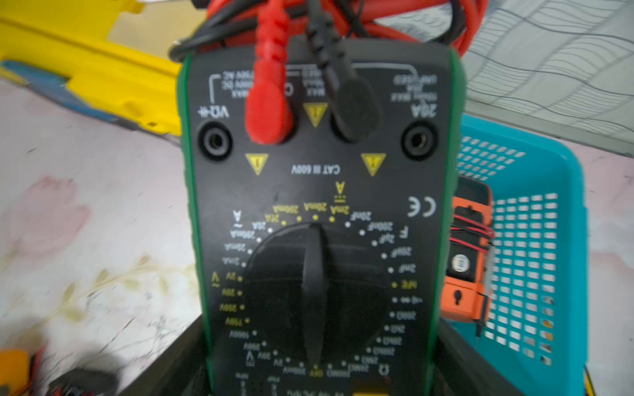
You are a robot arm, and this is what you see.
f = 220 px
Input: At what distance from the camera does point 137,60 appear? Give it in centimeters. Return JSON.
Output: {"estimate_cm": 17.6}
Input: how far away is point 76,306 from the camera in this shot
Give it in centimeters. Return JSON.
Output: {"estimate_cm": 30.1}
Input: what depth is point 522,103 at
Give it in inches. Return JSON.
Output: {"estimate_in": 14.6}
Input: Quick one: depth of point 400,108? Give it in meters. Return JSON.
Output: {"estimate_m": 0.060}
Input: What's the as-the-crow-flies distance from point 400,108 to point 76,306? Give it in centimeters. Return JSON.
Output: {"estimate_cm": 45.2}
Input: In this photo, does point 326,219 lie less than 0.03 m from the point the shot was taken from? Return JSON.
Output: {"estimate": false}
